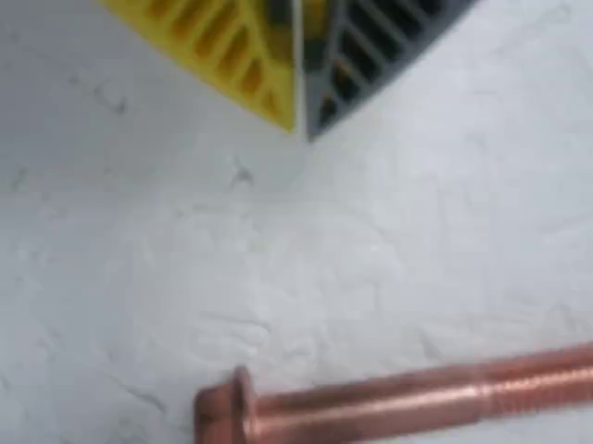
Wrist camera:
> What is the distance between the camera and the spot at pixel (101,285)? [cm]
Estimated at 13.7 centimeters.
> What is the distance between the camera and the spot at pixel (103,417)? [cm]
Looks like 13.0 centimeters.
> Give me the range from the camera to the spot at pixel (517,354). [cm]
12.9 centimeters from the camera.
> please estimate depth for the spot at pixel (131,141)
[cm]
Maybe 14.3 centimeters.
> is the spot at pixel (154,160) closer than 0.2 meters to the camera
Yes
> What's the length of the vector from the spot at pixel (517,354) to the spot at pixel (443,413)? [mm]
Just about 30 millimeters.
